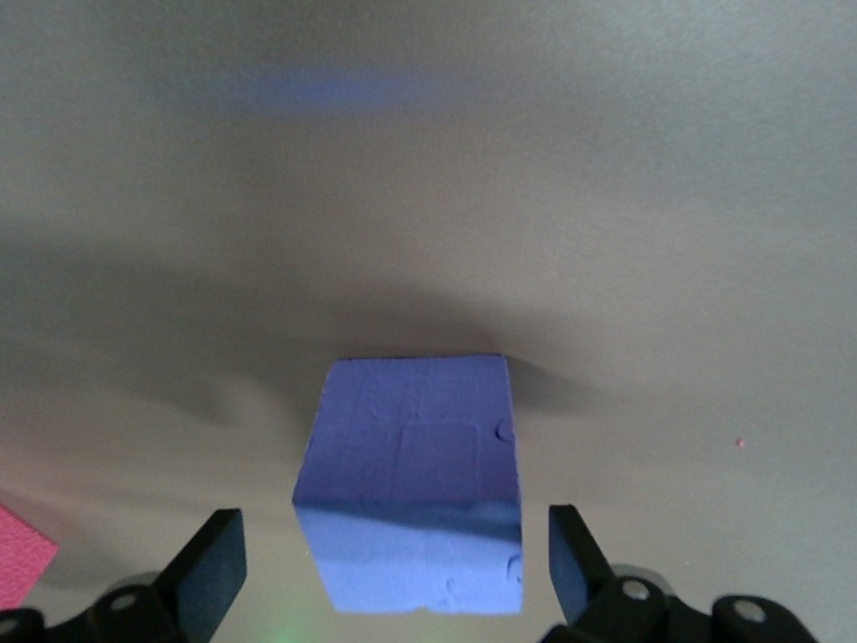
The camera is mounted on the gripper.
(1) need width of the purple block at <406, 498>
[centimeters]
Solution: About 6 centimeters.
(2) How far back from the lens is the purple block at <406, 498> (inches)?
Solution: 5 inches or so.
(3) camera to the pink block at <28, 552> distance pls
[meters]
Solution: The depth is 0.25 meters.
